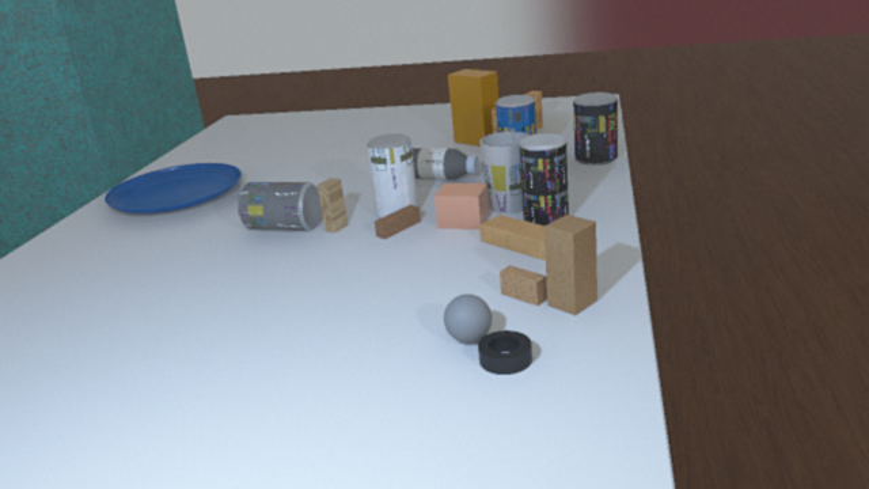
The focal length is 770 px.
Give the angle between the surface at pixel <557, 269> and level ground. 90 degrees
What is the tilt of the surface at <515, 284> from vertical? 1 degree
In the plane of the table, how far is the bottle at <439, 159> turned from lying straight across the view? 21 degrees
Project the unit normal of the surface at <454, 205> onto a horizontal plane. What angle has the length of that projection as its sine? 90 degrees
